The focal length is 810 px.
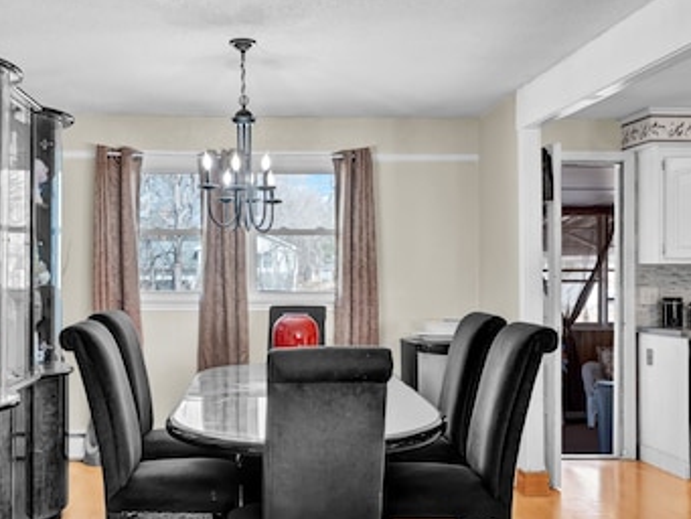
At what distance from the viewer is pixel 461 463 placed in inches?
142

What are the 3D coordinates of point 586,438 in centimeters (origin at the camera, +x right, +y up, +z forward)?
(199, -150, 690)

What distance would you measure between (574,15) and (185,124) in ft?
9.83

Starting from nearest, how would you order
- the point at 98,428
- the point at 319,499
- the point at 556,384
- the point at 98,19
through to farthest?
the point at 319,499 → the point at 98,428 → the point at 98,19 → the point at 556,384

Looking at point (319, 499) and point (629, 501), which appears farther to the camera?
point (629, 501)

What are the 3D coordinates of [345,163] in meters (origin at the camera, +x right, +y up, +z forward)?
(-0.01, 0.69, 5.83)

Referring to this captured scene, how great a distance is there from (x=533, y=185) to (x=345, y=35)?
5.78ft

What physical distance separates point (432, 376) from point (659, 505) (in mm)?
1451

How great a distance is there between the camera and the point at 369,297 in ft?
18.9

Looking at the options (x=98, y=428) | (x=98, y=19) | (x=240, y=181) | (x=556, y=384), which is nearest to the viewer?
(x=98, y=428)

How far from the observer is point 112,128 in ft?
18.7

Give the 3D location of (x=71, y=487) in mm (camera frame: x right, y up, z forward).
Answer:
(-1716, -1431, 4899)

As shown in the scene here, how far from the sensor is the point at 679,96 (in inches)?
213

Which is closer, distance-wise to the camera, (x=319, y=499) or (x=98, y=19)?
(x=319, y=499)

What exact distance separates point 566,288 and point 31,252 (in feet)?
18.7

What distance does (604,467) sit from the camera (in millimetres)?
5702

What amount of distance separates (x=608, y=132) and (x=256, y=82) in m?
2.73

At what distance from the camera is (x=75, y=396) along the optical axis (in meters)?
5.58

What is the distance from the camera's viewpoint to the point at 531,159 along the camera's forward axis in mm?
5105

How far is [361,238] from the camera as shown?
580cm

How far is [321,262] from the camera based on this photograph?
5991 millimetres

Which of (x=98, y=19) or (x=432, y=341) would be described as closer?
(x=98, y=19)

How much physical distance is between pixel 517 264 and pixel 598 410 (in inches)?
87.8
